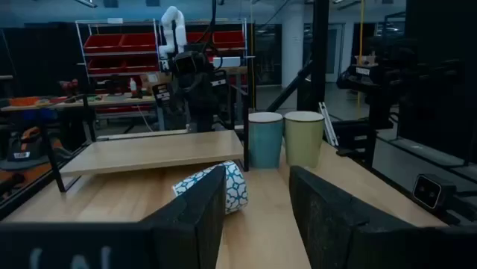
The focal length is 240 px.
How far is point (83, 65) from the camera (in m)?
3.509
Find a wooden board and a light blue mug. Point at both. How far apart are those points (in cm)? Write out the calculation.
Wooden board: pixel (121, 155), depth: about 56.8 cm
Light blue mug: pixel (265, 122), depth: about 56.0 cm
Gap across the image: about 34.8 cm
Depth gap = 56.8 - 56.0 = 0.8 cm
Distance = sqrt(gap across the image^2 + depth gap^2) = sqrt(34.8^2 + 0.8^2) = 34.8 cm
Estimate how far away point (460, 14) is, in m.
2.088
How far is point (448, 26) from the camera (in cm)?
218.3
